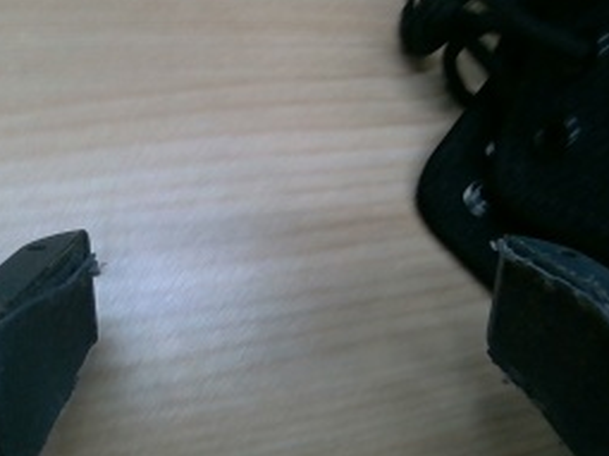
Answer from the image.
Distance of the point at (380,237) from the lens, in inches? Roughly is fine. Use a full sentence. Relative to the camera, the point at (380,237) sits at a depth of 5 inches.
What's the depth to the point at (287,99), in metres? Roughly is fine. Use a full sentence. Measured from the camera, the point at (287,99) is 0.15 metres away.
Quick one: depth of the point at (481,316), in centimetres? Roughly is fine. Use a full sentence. Measured from the camera, the point at (481,316) is 13 centimetres away.
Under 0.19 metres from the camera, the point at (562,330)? yep
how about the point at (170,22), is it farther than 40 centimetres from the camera nope
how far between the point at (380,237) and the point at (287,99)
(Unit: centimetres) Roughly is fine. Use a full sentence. distance from the point at (380,237) to the point at (287,99) is roughly 5 centimetres
